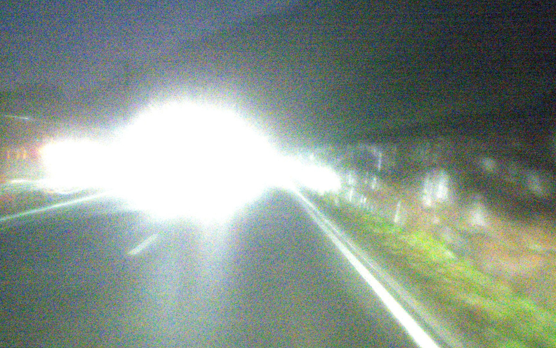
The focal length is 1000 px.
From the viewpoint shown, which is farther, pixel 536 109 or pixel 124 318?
pixel 536 109

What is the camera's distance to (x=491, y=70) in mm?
32891

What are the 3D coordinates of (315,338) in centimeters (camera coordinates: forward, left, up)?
(856, -33, -140)

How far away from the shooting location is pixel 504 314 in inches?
360

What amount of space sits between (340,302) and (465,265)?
7.73 feet

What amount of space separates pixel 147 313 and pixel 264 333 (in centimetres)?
140

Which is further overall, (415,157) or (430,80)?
(430,80)

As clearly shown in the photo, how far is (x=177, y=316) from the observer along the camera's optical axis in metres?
9.59

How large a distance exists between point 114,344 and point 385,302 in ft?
11.0

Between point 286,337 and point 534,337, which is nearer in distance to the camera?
point 534,337

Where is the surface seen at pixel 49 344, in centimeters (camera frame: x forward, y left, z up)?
(817, 188, -138)

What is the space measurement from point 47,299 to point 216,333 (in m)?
2.72

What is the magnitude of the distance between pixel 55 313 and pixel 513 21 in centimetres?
2351

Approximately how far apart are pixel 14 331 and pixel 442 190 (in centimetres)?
831

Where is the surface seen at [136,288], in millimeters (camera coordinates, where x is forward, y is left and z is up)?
(11396, 1614, -1301)

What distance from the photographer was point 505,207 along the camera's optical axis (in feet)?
36.2

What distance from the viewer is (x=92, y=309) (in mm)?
10218

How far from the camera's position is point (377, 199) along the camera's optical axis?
23.6 metres

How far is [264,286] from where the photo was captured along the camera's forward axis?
11.9 m

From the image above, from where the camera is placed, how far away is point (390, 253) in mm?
14900

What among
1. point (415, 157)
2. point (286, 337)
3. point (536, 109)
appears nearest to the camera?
point (286, 337)

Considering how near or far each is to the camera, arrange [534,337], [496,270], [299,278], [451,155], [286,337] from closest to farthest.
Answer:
[534,337] < [286,337] < [496,270] < [299,278] < [451,155]

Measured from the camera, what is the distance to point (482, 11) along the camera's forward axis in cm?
3419
